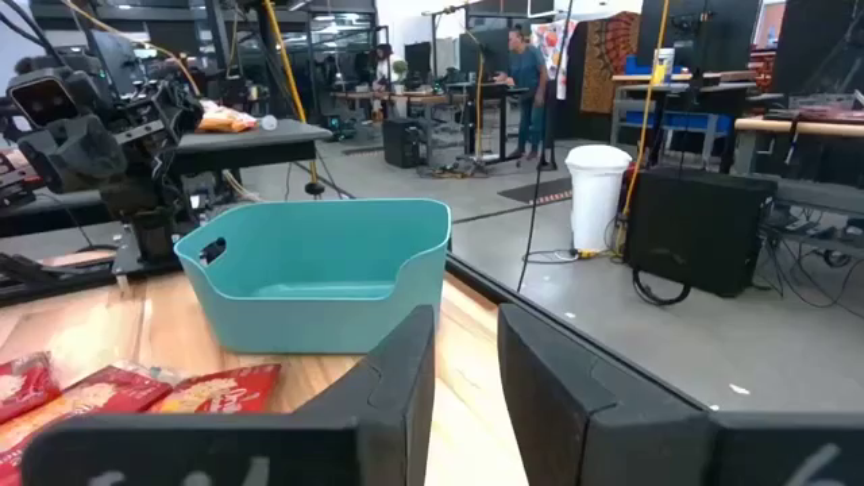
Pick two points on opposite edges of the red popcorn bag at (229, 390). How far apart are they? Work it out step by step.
Physical span: about 9.8 cm
Edges: (166, 397), (272, 386)
Apparent span = sqrt((272 - 166)^2 + (397 - 386)^2) = 107 px
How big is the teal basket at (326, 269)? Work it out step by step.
Physical span: about 25.1 cm
Edges: (188, 276), (443, 276)
Apparent span = 443 - 188 = 255 px
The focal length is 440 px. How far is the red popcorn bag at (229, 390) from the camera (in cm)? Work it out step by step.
Distance from the camera = focal length * physical span / apparent span = 440 * 9.8 / 107 = 40.3 cm
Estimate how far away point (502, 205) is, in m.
3.526
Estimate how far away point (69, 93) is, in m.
0.445
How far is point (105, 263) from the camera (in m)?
0.668
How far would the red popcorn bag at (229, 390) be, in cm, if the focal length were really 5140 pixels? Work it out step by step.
Distance from the camera = focal length * physical span / apparent span = 5140 * 9.8 / 107 = 470.8 cm
